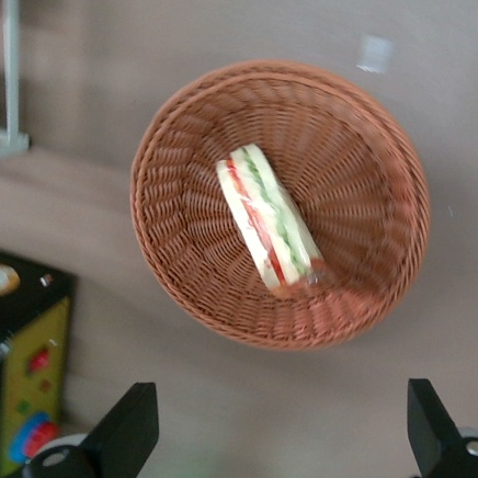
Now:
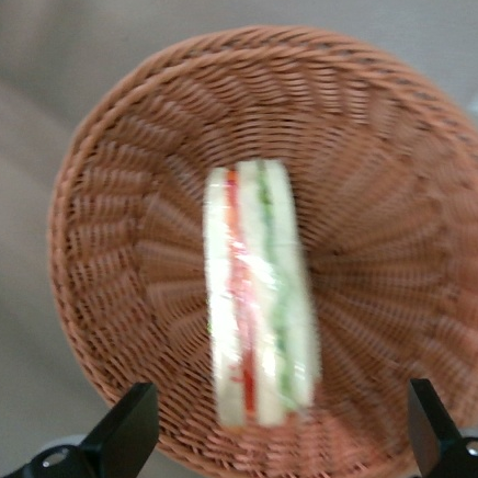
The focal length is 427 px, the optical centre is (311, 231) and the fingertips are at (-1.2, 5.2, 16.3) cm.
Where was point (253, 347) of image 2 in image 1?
[271, 247]
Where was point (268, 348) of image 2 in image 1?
[279, 245]
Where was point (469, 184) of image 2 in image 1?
[366, 118]
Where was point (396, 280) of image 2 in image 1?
[353, 190]
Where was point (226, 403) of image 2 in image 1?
[268, 278]
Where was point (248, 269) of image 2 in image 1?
[256, 210]
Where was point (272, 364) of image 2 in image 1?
[284, 252]
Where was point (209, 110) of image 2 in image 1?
[202, 128]
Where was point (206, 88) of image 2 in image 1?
[195, 116]
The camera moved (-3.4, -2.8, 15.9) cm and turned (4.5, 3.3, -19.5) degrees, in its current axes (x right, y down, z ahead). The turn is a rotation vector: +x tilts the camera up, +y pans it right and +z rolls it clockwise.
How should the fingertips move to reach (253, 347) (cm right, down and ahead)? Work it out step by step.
Match in image 1: (271, 247)
Lens distortion: small
Corrected for the turn = (271, 247) rotated by (-4.5, -3.3, 19.5) degrees = (237, 262)
Parallax in y = 262 - 347 = -85 px
Pixels from centre = 262 - 231 = 31 px
Depth = (focal length * move down - pixels from centre * move ahead) / parallax = (427 * (-2.8) - 31 * 15.9) / (-85) = (-1195.6 - 492.9) / (-85) = -1688.5 / (-85) = 19.9 cm
Right of the camera = (x - centre x) * depth / focal length = (253 - 311) * 19.9 / 427 = -2.7 cm
Down from the camera = (y - centre y) * depth / focal length = (347 - 231) * 19.9 / 427 = 5.4 cm
From the fingertips = (right, down, depth) - fingertips = (-2.7, 5.4, 19.9) - (-1.2, 5.2, 16.3) = (-1.5, 0.2, 3.6) cm
Between the fingers? no
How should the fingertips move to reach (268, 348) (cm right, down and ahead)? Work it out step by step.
Match in image 1: (279, 245)
Lens distortion: small
Corrected for the turn = (279, 245) rotated by (-4.5, -3.3, 19.5) degrees = (246, 262)
Parallax in y = 262 - 348 = -86 px
Pixels from centre = 262 - 231 = 31 px
Depth = (focal length * move down - pixels from centre * move ahead) / parallax = (427 * (-2.8) - 31 * 15.9) / (-86) = (-1195.6 - 492.9) / (-86) = -1688.5 / (-86) = 19.6 cm
Right of the camera = (x - centre x) * depth / focal length = (268 - 311) * 19.6 / 427 = -2.0 cm
Down from the camera = (y - centre y) * depth / focal length = (348 - 231) * 19.6 / 427 = 5.4 cm
From the fingertips = (right, down, depth) - fingertips = (-2.0, 5.4, 19.6) - (-1.2, 5.2, 16.3) = (-0.8, 0.2, 3.3) cm
Between the fingers? no
